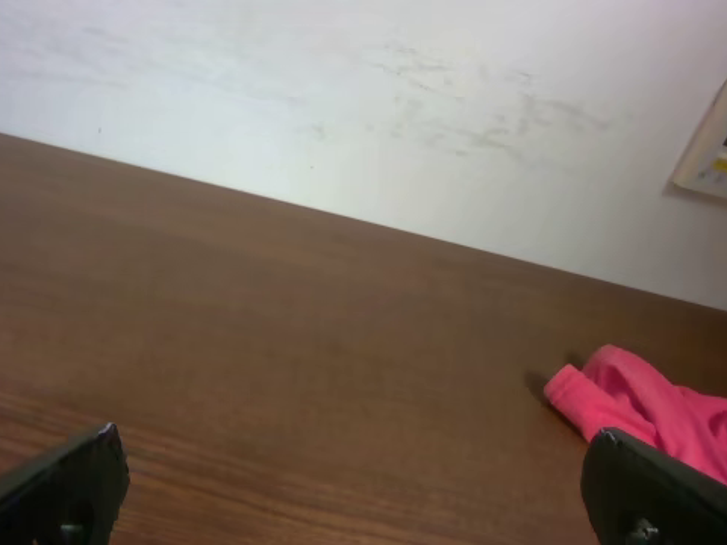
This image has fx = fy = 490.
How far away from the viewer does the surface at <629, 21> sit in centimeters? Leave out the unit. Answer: 50.7
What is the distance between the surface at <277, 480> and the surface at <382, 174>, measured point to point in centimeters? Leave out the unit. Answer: 40.8
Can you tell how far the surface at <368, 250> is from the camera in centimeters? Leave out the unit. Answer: 56.6
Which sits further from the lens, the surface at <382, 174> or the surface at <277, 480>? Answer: surface at <382, 174>
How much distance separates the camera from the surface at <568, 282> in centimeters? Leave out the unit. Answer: 62.1
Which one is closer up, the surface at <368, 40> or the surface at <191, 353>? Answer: surface at <191, 353>
